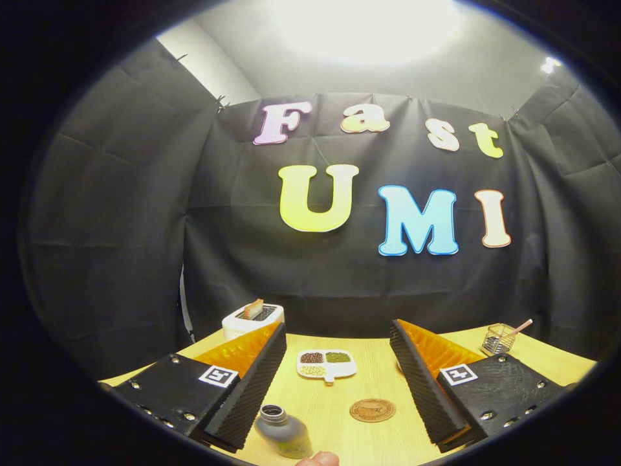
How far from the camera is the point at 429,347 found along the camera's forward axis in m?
0.090

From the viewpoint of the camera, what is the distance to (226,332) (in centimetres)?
40.4

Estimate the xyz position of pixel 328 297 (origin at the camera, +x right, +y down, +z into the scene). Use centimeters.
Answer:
(6.4, 27.5, 75.5)

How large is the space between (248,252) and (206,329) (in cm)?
48.3

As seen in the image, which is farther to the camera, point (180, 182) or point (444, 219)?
point (180, 182)

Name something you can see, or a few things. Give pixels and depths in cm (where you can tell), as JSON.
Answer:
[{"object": "small grey bottle", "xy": [283, 431]}, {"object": "round brown coaster", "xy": [372, 409]}, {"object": "wire basket", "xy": [500, 338]}, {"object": "white toaster", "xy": [245, 325], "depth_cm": 43.0}, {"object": "wooden table", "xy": [365, 382], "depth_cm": 37.8}]

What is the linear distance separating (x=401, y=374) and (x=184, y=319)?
92.1cm

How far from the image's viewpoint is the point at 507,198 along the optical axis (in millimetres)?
705

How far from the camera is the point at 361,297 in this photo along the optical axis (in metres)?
0.739

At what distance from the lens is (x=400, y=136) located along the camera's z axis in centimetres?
85.4

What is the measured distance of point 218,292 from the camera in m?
0.819

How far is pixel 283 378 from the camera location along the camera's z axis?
0.406 m

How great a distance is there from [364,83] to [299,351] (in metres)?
2.076

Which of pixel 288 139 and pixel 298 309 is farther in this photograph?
pixel 288 139

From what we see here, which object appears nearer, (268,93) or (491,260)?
(491,260)

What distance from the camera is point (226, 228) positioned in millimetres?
862

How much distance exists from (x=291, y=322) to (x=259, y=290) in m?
0.191

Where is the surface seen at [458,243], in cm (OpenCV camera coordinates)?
(60.6, 4.6, 72.1)
